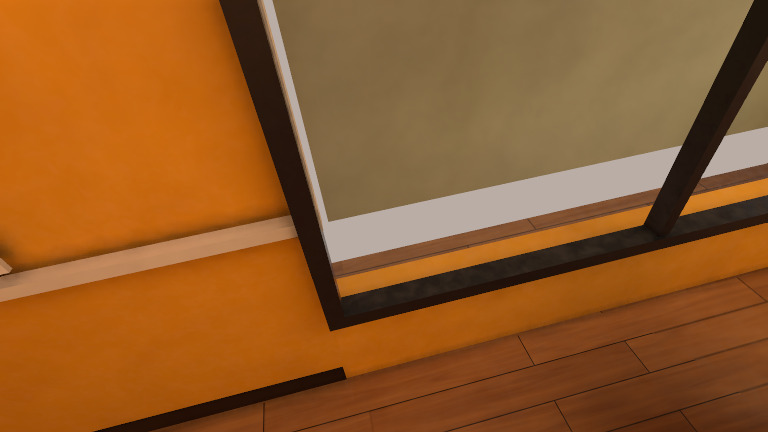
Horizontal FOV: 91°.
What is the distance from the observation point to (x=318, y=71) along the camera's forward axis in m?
1.035

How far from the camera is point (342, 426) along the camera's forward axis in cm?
130.0

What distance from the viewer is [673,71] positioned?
1.299 meters

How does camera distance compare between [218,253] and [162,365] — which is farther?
[162,365]

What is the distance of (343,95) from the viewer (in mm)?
1093

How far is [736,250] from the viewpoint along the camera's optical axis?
1.476 meters

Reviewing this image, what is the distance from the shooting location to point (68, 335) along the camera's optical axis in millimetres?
971

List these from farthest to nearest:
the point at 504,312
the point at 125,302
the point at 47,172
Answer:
the point at 504,312
the point at 125,302
the point at 47,172

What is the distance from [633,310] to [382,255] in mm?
1097

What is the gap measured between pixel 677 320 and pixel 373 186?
1.307m

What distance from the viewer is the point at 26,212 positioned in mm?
739

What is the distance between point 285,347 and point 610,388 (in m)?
1.126

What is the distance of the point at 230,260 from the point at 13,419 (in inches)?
36.13

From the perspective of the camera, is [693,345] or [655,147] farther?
[655,147]

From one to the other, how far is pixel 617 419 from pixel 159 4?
1.632 meters

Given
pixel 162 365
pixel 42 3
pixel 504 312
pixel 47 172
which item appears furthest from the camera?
pixel 504 312

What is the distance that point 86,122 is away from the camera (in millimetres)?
660

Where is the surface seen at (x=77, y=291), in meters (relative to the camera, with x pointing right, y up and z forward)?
(-0.722, -0.178, 0.888)

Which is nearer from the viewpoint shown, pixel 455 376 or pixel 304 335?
pixel 304 335

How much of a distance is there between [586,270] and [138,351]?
144.5 cm

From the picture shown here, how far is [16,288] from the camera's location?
0.774m

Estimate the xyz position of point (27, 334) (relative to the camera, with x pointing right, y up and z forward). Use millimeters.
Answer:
(-887, -295, 938)

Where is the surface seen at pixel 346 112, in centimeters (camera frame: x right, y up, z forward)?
(-11.2, 31.0, 112.8)
